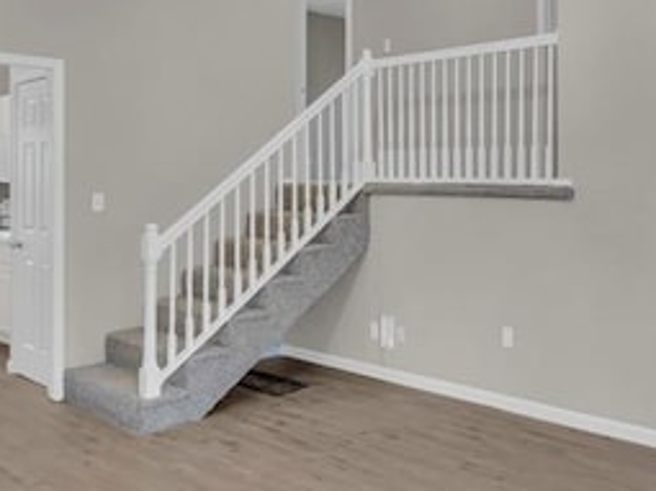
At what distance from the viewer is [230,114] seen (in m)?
6.49

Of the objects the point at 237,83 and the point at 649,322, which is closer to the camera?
the point at 649,322

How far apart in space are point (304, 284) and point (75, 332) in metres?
1.52

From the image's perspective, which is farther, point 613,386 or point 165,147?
point 165,147

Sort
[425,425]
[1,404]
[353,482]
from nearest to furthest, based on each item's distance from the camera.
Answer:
[353,482], [425,425], [1,404]

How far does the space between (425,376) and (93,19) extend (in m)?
3.23

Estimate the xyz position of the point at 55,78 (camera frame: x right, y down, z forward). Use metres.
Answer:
(-1.70, -1.09, 5.89)

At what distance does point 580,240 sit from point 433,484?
1.57 metres

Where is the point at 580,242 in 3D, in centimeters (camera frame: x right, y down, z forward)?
(141, -1, 458)

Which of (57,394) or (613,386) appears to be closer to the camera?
(613,386)

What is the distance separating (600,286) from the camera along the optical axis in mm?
4475

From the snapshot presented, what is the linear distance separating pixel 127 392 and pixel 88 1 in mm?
2559

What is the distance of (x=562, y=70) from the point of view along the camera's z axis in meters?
4.66

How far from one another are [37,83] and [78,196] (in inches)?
33.0

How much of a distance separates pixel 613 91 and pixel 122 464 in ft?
10.4

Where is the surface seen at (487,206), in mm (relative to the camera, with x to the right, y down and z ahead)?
(997, -239, 5175)

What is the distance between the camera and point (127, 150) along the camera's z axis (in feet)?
20.2

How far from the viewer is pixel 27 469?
460 cm

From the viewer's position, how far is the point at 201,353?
211 inches

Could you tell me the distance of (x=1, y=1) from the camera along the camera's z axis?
566 centimetres

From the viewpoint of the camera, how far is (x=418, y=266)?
226 inches

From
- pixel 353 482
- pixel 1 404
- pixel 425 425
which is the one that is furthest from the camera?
pixel 1 404

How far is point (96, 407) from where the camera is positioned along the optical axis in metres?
5.51
